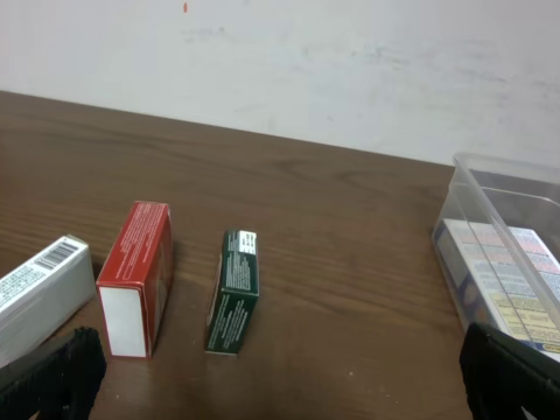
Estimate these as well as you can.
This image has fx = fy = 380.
Seen from the camera, the point at (x=137, y=312) lies at a depth of 23.2 cm.
Seen from the camera, the point at (x=46, y=366) lies at a depth of 7.7 cm.
Seen from the camera, the point at (x=382, y=124) lies at a depth of 57.8 cm.
Seen from the camera, the point at (x=379, y=232) lies at a depth of 42.6 cm.
Seen from the camera, the point at (x=548, y=76) lies at a depth of 51.6 cm.
Seen from the camera, the point at (x=110, y=109) lies at a depth of 61.0 cm.
The scene depth at the point at (x=464, y=277) is 33.9 cm.
